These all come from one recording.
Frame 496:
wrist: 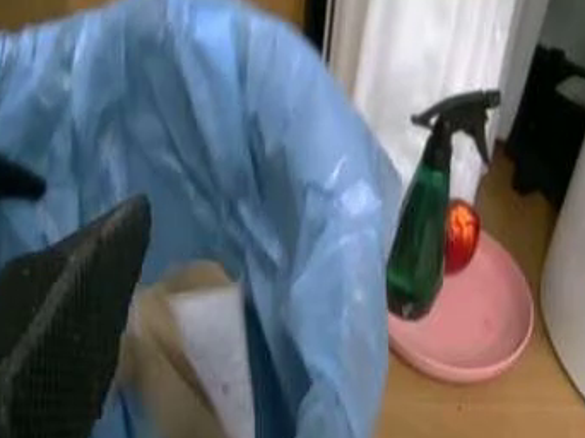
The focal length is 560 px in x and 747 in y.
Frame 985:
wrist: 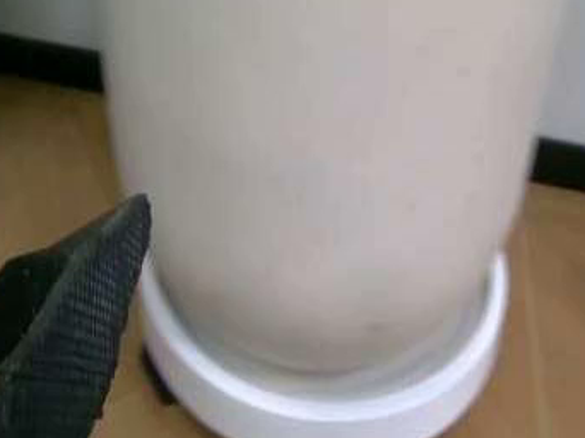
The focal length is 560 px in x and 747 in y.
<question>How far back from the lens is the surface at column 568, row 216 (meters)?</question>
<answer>It's roughly 0.801 m from the lens.</answer>
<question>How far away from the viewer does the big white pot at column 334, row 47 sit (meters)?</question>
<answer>It's 0.321 m away.</answer>
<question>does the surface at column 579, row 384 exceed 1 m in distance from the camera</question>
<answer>No.</answer>
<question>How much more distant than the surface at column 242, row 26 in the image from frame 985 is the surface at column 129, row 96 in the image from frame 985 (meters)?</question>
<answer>Just about 0.082 m.</answer>
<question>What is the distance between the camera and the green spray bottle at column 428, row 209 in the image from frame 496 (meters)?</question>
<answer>It's 0.622 m away.</answer>
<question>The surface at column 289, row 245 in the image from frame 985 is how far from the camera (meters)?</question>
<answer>Roughly 0.388 m.</answer>
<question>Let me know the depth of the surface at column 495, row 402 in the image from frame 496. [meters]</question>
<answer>The depth is 0.622 m.</answer>
